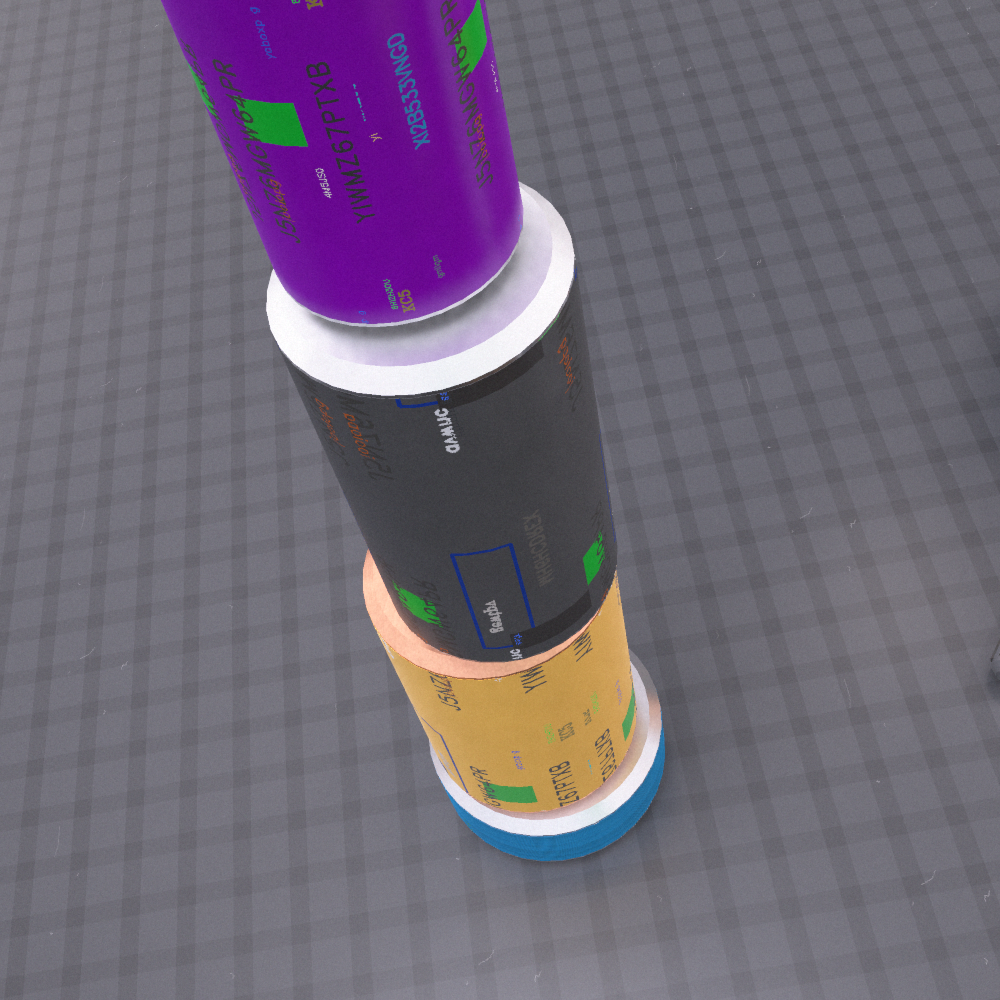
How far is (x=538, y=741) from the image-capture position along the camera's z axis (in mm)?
382

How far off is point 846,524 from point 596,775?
0.169 metres

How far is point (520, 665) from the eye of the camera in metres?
0.345

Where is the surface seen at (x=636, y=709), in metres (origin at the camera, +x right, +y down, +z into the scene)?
(0.048, 0.074, 0.442)

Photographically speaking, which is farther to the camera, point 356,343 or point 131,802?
point 131,802

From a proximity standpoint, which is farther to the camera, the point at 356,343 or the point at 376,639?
the point at 376,639

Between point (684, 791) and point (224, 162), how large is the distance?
0.452 meters

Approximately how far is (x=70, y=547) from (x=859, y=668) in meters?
0.350

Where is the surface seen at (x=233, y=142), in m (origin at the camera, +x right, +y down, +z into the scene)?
(-0.046, -0.062, 0.219)

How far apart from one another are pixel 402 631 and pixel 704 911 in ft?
0.554

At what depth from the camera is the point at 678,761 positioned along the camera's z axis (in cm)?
47.2

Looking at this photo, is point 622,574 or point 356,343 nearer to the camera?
point 356,343

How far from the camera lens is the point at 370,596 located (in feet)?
1.194

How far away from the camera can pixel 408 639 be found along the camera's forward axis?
352 mm

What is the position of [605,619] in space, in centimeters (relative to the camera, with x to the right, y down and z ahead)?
(3.0, 3.4, 36.1)

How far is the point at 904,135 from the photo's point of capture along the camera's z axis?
2.111 ft

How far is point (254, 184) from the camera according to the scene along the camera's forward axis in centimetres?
22.6

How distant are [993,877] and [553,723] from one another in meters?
0.174

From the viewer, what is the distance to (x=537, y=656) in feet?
1.132

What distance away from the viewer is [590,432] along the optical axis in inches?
11.53

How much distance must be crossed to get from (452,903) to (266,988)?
72mm
